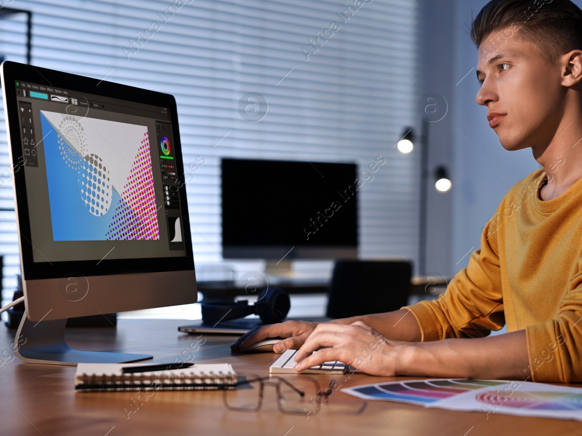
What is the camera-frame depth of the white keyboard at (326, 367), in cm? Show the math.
Edges: (269, 369), (354, 369)
True span across the line of sight ~ 14.0 cm
Span in pixels = 354 - 269 = 85 px
Focal length ~ 610 px
Distance from the camera = focal length * true span / span in pixels = 610 * 14.0 / 85 = 100.5 cm
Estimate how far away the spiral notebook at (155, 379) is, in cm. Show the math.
Edges: (75, 377), (237, 378)
True span across the line of sight ~ 22.3 cm
Span in pixels = sqrt((237 - 75)**2 + (378 - 377)**2) = 162 px
Distance from the camera = focal length * true span / span in pixels = 610 * 22.3 / 162 = 84.0 cm
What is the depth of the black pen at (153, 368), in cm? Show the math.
Edges: (121, 369), (193, 365)
True span across the line of sight ~ 10.5 cm
Span in pixels = sqrt((193 - 121)**2 + (369 - 365)**2) = 72 px
Distance from the camera = focal length * true span / span in pixels = 610 * 10.5 / 72 = 89.0 cm
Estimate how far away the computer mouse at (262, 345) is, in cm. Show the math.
Edges: (241, 350), (281, 339)
True span across the line of sight ~ 8.4 cm
Span in pixels = sqrt((281 - 241)**2 + (350 - 339)**2) = 41 px
Distance from the camera = focal length * true span / span in pixels = 610 * 8.4 / 41 = 125.0 cm
